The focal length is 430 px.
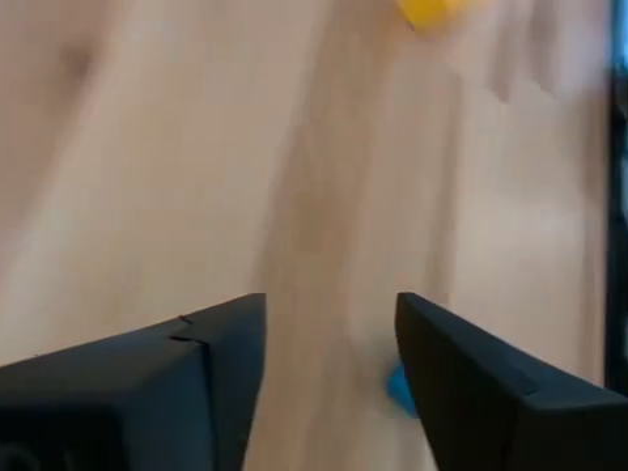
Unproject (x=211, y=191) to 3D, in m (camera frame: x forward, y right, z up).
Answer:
(0.188, -0.046, 0.020)

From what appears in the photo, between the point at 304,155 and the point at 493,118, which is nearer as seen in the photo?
the point at 304,155

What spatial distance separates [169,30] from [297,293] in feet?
0.446

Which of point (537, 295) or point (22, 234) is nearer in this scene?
point (22, 234)

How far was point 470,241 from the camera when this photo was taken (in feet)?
0.825

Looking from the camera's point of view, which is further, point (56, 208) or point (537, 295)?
point (537, 295)

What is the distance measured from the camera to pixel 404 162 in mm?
241

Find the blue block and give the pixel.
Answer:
(401,387)

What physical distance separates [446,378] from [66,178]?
15.6cm

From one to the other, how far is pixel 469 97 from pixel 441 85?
2.3 centimetres

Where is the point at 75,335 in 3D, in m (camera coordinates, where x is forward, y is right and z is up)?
(0.153, -0.089, -0.037)

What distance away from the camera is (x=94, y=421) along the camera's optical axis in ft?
0.111

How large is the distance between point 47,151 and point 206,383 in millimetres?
144

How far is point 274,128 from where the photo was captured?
20.8cm

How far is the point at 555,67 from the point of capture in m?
0.326

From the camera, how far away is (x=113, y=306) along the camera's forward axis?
0.161 m

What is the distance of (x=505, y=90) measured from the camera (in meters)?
0.294

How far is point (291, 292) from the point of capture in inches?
7.68
